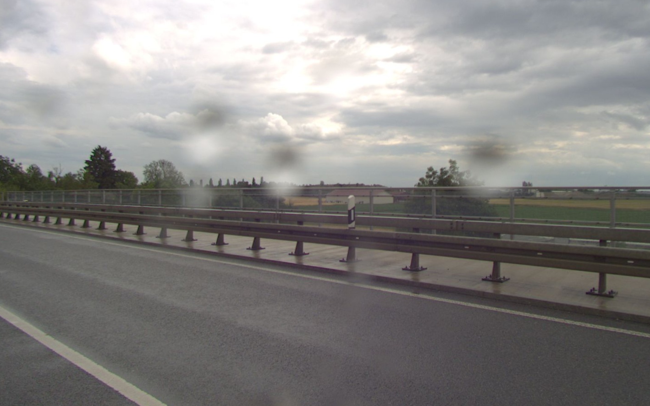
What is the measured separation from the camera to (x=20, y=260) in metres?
9.38

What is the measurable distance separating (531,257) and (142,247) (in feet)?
29.4

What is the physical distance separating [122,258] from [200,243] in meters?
2.21

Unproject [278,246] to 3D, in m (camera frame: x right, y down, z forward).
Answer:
(-1.07, 0.96, 10.57)

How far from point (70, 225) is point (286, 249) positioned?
11.3 meters

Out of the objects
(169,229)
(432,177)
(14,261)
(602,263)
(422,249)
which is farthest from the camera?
(432,177)

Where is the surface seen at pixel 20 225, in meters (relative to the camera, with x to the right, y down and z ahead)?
(-12.24, 0.88, 18.32)

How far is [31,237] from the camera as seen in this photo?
14.1 m

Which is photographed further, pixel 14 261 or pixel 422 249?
pixel 14 261

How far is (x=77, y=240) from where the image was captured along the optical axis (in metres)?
13.2

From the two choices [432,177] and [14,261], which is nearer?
[14,261]

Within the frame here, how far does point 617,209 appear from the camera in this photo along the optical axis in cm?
839

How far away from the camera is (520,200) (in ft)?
31.3

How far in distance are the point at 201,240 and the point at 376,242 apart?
19.9 ft

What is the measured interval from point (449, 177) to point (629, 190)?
32.7 m

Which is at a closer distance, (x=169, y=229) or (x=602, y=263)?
(x=602, y=263)

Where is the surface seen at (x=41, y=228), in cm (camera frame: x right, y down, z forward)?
(-1050, 91, 1687)

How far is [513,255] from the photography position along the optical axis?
612 cm

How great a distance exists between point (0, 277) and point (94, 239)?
552 centimetres

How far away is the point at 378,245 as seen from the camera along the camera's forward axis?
7568 mm

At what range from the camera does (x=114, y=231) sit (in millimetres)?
14367

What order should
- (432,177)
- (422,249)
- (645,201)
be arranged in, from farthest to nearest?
1. (432,177)
2. (645,201)
3. (422,249)

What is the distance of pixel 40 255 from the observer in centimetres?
1020
